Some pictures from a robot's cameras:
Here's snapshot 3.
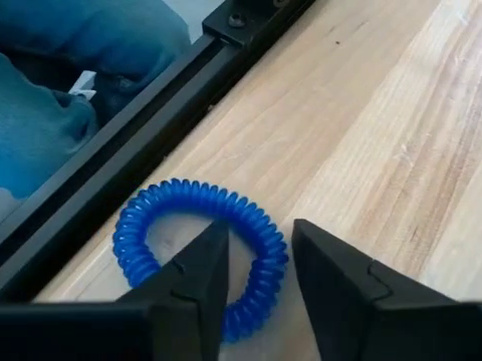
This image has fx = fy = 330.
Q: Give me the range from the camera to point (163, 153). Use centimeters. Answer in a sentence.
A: That's 10.9 cm.
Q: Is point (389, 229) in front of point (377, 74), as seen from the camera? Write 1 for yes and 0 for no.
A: 1
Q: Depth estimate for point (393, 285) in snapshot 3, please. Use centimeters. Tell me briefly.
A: 6.4 cm.
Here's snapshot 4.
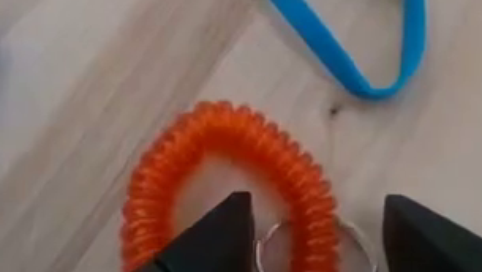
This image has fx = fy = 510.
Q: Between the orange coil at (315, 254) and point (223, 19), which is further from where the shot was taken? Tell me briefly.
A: Looks like point (223, 19).
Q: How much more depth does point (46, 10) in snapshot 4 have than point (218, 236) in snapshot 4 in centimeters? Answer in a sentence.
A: I'd say 2.9 cm.
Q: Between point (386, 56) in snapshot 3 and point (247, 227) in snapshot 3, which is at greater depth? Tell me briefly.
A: Probably point (386, 56) in snapshot 3.
